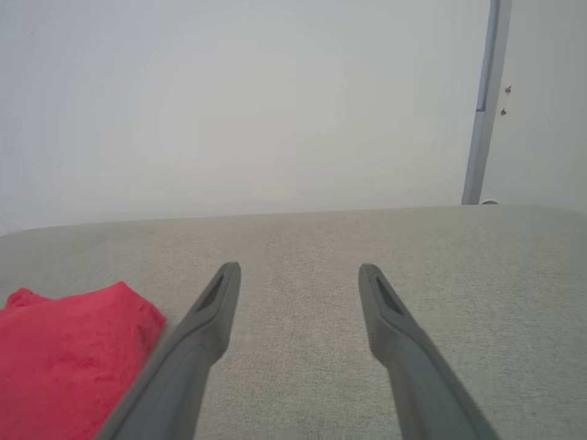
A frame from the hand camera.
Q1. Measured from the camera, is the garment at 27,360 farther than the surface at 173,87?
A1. No.

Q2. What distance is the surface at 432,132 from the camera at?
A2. 54 cm.

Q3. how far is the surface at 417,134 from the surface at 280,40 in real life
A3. 29 cm.

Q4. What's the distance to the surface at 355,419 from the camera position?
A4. 19 cm.

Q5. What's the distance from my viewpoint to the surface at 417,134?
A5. 55 cm.

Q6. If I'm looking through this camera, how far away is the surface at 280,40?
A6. 50 cm.

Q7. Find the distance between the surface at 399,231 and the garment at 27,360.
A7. 36 cm.

